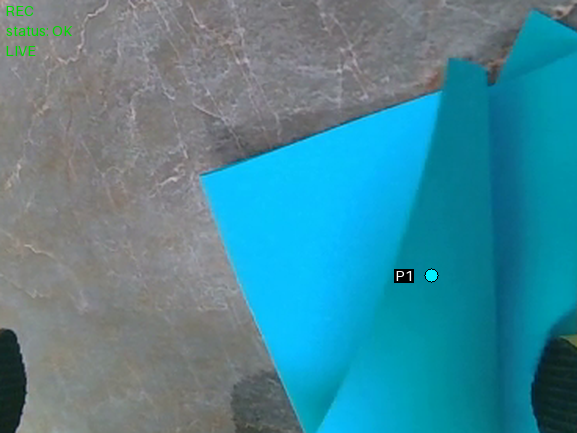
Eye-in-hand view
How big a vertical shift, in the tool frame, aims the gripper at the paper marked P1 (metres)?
0.017 meters up.
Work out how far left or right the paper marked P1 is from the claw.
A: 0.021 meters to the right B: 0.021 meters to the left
A: 0.021 meters to the right
